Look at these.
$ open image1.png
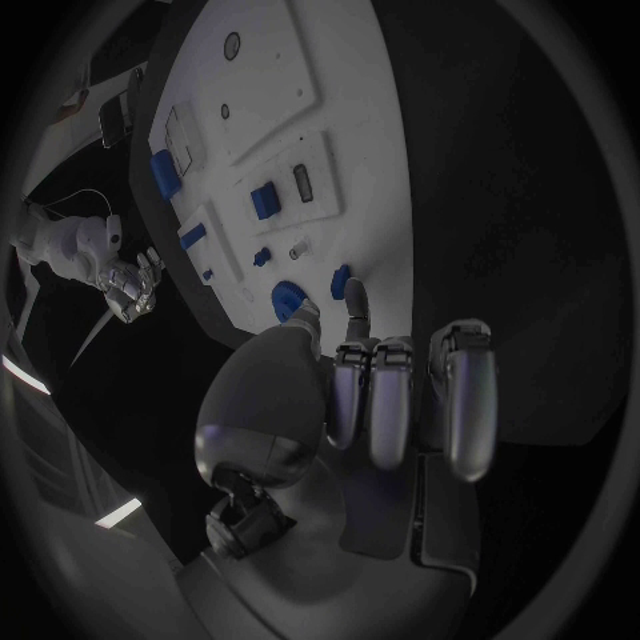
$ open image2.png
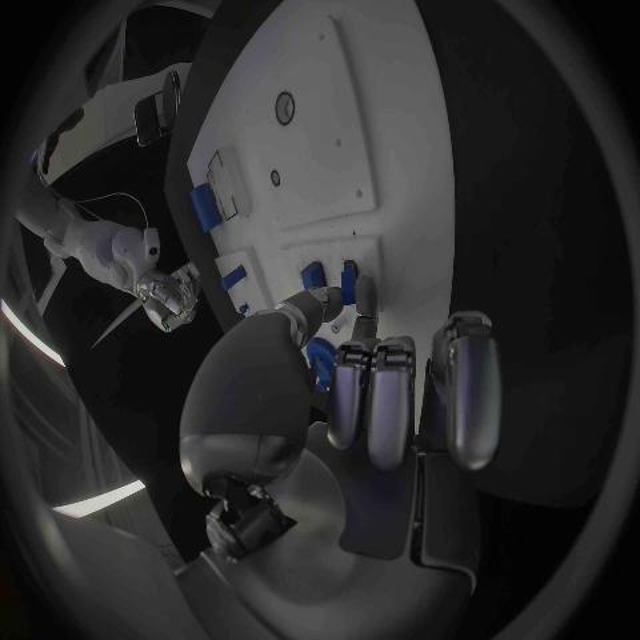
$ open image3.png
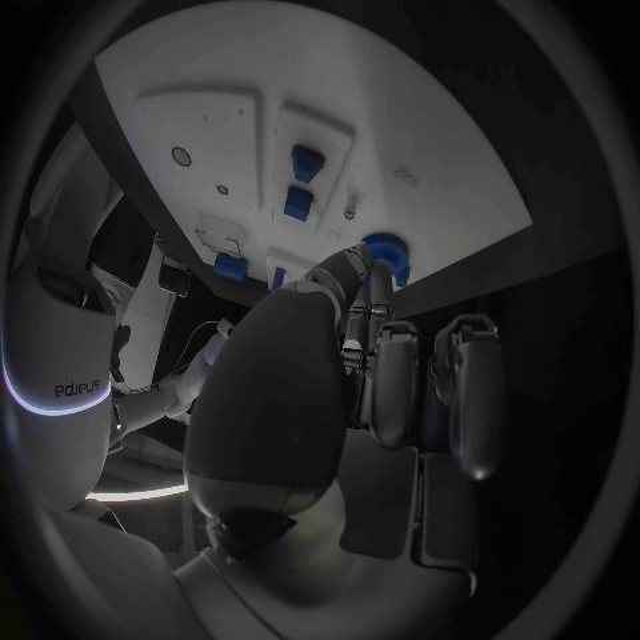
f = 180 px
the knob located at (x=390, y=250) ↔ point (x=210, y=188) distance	202 millimetres
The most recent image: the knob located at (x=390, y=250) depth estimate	184 millimetres
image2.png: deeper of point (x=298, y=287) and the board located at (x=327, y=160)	point (x=298, y=287)
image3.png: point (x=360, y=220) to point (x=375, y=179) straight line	50 millimetres
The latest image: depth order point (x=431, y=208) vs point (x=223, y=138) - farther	point (x=431, y=208)
